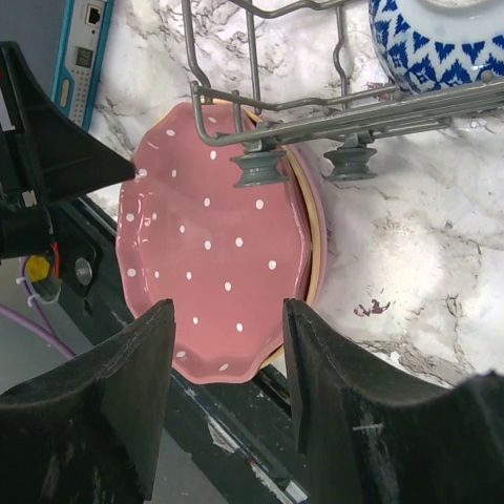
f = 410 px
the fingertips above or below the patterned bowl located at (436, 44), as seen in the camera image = Below.
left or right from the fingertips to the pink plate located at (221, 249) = Left.
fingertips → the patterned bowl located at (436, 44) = 6 in.
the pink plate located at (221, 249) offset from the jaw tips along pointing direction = 4 in.
